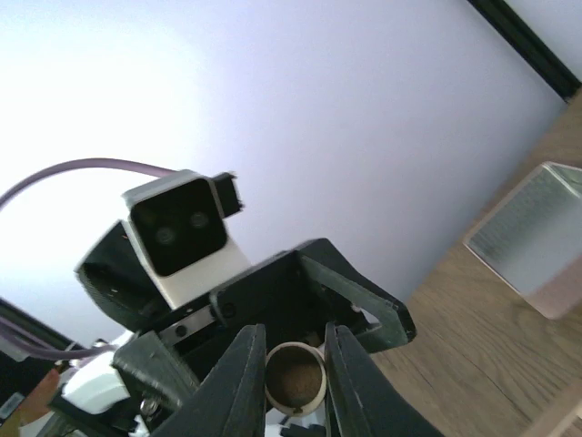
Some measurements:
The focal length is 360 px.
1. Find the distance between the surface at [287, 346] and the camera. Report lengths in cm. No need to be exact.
9 cm
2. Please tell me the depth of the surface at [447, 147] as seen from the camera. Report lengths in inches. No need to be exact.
28 in
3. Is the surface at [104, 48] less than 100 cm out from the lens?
yep
